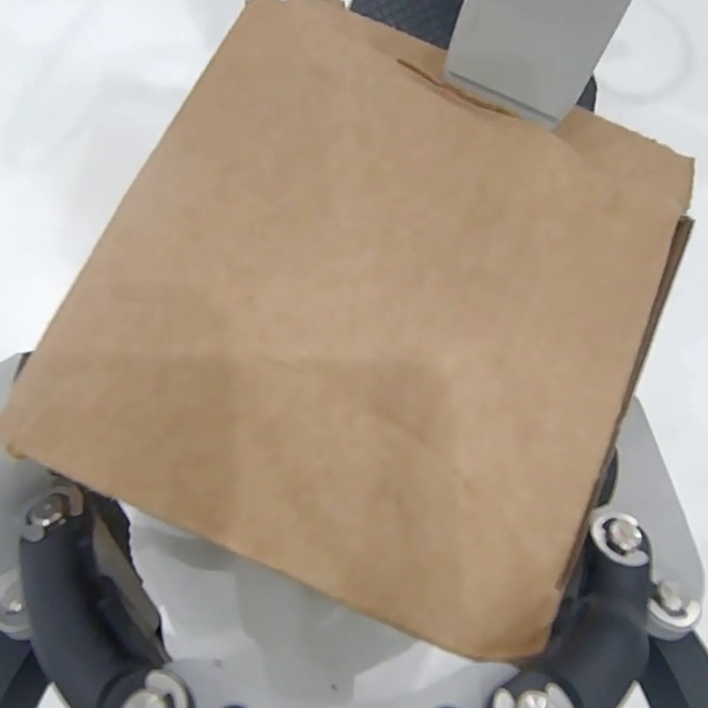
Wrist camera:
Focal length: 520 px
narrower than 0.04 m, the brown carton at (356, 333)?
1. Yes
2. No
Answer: 2.
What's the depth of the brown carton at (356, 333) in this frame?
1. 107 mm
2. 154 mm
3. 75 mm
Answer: 3.
